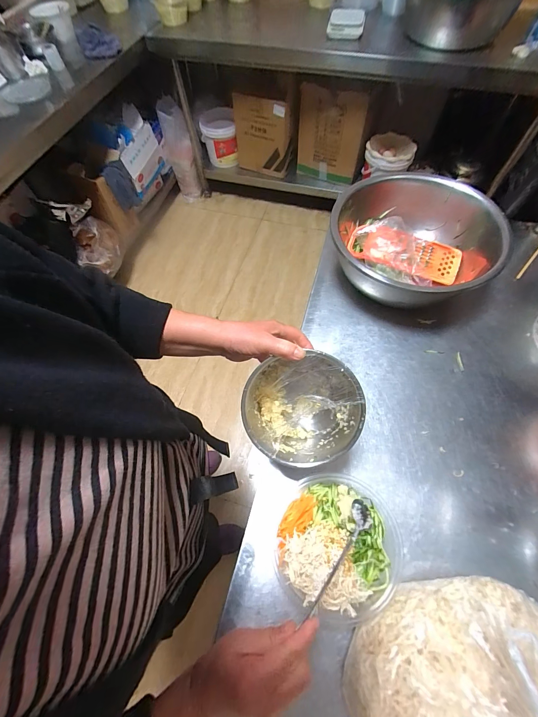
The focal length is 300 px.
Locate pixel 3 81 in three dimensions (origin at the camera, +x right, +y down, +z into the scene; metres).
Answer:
(-1.029, -1.074, 1.157)

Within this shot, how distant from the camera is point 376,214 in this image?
0.715 metres

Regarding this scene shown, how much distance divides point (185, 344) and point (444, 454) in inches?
17.93

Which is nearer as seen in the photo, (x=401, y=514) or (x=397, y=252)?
(x=401, y=514)

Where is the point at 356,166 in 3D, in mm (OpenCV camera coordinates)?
(498, -1098, 1706)

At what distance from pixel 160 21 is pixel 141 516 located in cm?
201.3

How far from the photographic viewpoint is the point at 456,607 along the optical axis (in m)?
0.358

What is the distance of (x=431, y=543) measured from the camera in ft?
1.458

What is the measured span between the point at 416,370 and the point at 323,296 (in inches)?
9.59

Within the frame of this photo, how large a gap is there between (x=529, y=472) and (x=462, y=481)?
4.43 inches

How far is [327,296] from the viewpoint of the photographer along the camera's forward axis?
65.7 cm

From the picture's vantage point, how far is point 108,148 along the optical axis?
57.34 inches

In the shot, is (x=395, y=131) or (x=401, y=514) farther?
(x=395, y=131)

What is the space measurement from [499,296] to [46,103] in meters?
1.701

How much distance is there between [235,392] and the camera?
4.650 feet

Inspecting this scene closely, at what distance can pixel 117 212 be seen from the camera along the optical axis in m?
1.488

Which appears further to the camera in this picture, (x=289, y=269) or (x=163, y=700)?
(x=289, y=269)

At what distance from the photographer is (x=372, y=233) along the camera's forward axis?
2.186 ft

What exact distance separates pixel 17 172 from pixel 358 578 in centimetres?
182.2

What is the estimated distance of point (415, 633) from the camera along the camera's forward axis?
0.339 m

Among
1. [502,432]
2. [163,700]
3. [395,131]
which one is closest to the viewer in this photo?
[163,700]

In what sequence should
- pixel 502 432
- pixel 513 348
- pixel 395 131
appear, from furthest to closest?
pixel 395 131 > pixel 513 348 > pixel 502 432

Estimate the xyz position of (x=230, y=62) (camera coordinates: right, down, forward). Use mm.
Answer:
(-185, -1434, 1448)
